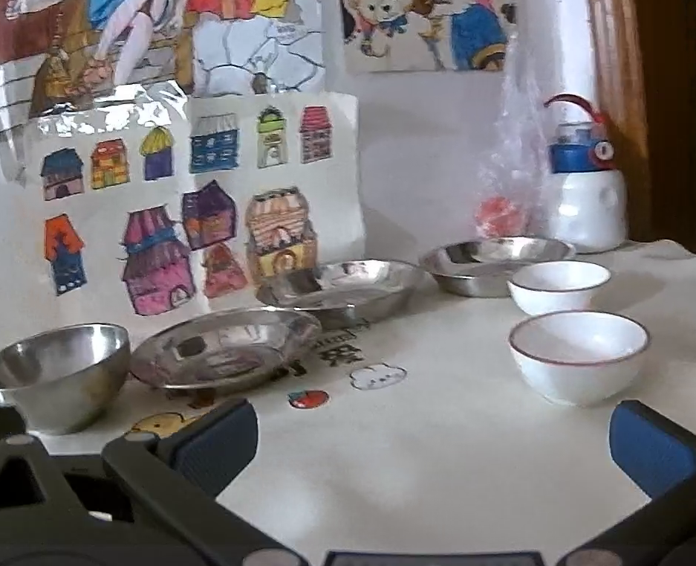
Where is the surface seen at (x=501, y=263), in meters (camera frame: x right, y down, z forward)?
(0.171, -0.021, 0.597)

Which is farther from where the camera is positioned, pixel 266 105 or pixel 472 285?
pixel 266 105

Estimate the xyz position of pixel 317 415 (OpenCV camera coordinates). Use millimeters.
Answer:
(-21, 84, 343)

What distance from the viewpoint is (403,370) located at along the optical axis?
39.0cm

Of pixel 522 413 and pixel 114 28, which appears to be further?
pixel 114 28

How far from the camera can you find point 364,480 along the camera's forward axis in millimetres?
268

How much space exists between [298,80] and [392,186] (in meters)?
0.170

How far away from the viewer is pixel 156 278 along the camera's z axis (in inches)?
22.26

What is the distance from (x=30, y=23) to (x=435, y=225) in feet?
1.764

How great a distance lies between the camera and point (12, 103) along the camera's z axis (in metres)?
0.465

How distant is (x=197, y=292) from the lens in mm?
586

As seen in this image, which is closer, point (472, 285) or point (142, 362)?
point (142, 362)

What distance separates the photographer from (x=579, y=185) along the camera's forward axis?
1.929 feet

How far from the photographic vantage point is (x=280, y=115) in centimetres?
58.2

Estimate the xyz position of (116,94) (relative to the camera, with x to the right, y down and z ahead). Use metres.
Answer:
(-0.245, -0.189, 0.509)

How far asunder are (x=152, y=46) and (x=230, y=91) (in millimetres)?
101

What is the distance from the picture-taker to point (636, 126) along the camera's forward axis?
2.039 feet

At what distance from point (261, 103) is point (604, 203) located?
16.07 inches

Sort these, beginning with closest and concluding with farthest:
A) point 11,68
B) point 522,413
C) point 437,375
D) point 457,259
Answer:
point 522,413
point 437,375
point 11,68
point 457,259

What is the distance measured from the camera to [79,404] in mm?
328

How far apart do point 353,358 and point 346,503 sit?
0.586 ft

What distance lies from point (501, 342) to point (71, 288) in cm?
43.1

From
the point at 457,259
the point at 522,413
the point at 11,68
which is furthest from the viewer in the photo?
the point at 457,259
